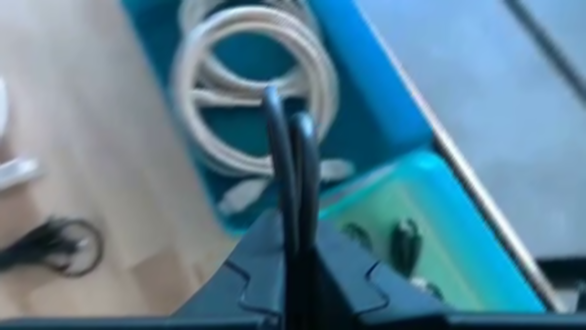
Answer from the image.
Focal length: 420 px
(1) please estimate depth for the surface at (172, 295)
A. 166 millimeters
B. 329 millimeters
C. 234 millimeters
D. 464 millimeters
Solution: B. 329 millimeters
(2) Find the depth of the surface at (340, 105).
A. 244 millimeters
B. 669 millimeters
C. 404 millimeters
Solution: C. 404 millimeters
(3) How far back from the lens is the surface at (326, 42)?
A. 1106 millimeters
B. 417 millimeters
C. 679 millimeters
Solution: B. 417 millimeters
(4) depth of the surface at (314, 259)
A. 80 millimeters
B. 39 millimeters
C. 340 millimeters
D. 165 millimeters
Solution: A. 80 millimeters
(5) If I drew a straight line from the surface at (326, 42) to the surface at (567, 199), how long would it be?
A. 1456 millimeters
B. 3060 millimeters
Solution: A. 1456 millimeters
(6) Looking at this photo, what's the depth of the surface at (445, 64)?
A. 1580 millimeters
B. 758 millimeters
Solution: A. 1580 millimeters
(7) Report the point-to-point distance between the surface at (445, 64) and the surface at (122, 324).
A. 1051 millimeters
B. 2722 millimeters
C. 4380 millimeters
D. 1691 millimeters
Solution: D. 1691 millimeters
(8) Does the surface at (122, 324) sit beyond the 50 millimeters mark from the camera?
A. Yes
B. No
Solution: B. No
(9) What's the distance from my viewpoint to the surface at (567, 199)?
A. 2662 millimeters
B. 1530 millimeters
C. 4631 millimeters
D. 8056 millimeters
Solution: B. 1530 millimeters
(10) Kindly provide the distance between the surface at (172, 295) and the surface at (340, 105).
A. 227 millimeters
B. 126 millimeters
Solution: A. 227 millimeters
